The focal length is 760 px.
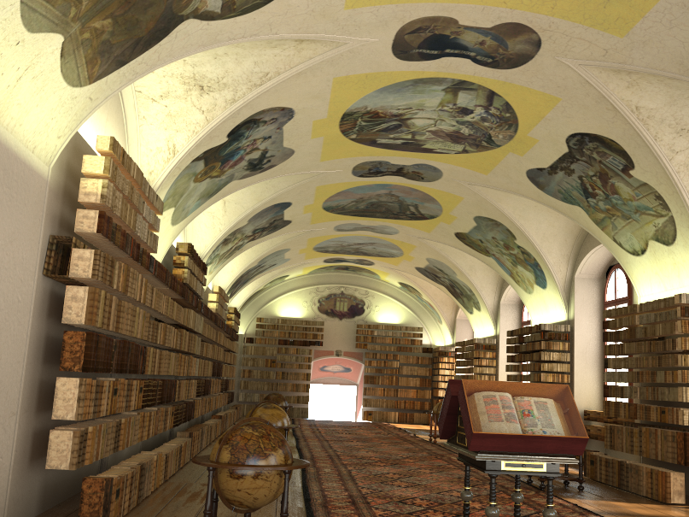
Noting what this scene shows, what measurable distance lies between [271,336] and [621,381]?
77.7 feet

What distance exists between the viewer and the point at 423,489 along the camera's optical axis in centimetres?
1384

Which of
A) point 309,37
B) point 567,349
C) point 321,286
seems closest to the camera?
point 309,37

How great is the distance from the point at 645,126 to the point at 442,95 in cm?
382

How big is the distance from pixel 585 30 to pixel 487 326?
813 inches

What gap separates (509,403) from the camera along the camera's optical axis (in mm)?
8219

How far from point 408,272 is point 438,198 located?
1276 cm

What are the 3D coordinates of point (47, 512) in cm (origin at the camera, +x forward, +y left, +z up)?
(1011, 388, -332)

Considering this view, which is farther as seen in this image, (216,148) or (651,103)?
(216,148)

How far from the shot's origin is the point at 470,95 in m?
14.6

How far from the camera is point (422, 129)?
16.8 metres

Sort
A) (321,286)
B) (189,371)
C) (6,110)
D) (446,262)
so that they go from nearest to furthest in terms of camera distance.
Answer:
(6,110) → (189,371) → (446,262) → (321,286)

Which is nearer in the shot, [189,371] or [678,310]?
[678,310]

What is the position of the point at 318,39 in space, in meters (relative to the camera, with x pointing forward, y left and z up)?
(11.78, 0.41, 3.41)

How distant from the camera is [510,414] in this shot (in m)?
8.09

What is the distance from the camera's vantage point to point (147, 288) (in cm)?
1276

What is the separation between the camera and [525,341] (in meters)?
23.4

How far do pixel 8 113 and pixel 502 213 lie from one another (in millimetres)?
15667

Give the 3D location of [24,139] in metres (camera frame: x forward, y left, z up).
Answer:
(8.16, 3.39, 1.26)

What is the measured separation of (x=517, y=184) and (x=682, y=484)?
8.10 meters

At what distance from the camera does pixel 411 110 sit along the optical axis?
1566cm

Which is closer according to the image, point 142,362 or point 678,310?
point 142,362

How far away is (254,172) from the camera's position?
17518 millimetres
